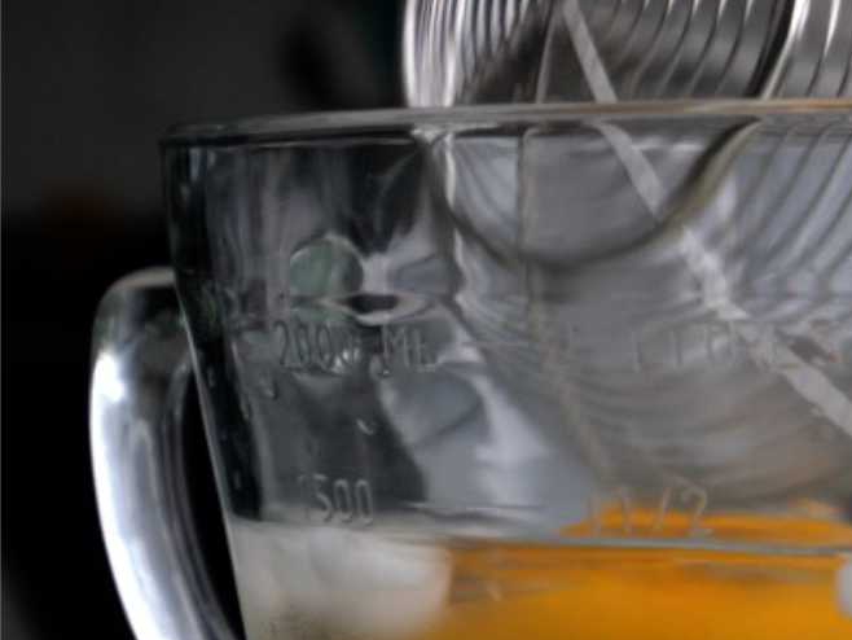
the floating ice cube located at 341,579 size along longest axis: 29 mm.
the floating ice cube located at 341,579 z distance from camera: 551 mm.
